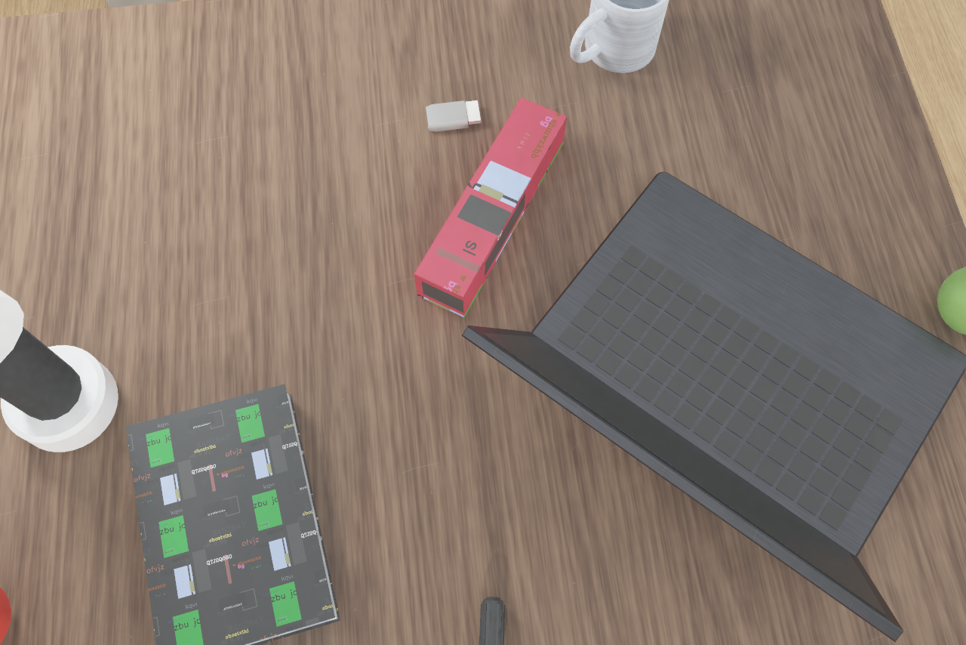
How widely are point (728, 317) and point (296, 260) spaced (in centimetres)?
37.8

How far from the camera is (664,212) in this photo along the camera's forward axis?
801 mm

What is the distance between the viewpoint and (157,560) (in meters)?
0.668

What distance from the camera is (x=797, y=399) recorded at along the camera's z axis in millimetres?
732

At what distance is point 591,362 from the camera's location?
74.5cm

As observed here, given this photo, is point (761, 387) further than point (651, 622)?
Yes

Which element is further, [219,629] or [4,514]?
[4,514]

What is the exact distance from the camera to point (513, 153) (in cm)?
78.7

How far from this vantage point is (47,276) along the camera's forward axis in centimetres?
78.9

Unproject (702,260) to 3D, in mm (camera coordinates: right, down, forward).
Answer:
(192, -54, 782)

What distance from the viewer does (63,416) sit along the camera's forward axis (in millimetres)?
703

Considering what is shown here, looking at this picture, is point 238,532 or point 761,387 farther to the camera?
point 761,387

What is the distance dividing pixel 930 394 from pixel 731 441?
172 mm

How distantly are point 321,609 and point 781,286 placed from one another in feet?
1.510

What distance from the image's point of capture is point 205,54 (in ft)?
2.904

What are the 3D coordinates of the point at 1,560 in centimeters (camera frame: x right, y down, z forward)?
(-37.2, 18.3, 69.4)

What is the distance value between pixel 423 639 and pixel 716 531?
241 millimetres
